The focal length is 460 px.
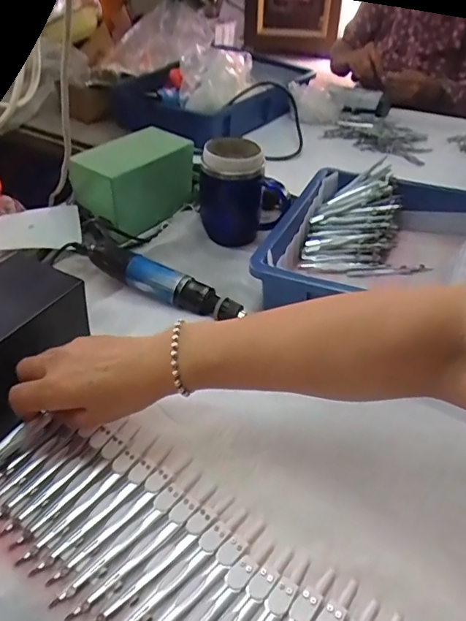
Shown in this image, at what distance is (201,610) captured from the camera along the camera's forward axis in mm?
309

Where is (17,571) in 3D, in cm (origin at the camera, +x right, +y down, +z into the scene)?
(-15.2, 18.4, 32.6)

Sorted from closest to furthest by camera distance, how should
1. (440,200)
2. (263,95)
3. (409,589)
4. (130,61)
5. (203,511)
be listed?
(409,589), (203,511), (440,200), (263,95), (130,61)

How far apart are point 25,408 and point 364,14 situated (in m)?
1.633

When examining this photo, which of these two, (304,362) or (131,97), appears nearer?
(304,362)

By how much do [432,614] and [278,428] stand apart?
0.547ft

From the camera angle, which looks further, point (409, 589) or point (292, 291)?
point (292, 291)

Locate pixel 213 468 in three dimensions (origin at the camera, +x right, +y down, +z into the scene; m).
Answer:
(-0.016, 0.131, 0.384)

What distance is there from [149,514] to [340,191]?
508 mm

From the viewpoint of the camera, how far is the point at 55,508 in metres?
0.360

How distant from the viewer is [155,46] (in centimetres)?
130.3

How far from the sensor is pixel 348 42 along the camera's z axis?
160.8cm

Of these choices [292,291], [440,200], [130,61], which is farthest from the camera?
[130,61]

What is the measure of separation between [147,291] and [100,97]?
63.6 cm

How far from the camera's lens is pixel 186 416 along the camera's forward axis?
42.4cm

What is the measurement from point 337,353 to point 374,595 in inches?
6.49

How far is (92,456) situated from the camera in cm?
39.2

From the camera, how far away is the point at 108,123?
3.352 feet

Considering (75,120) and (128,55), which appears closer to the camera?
(75,120)

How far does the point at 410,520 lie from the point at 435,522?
0.021 meters

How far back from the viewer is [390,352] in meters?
0.301

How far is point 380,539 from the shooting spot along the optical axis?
0.338m

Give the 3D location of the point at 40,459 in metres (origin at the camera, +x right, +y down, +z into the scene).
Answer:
(-0.164, 0.127, 0.393)
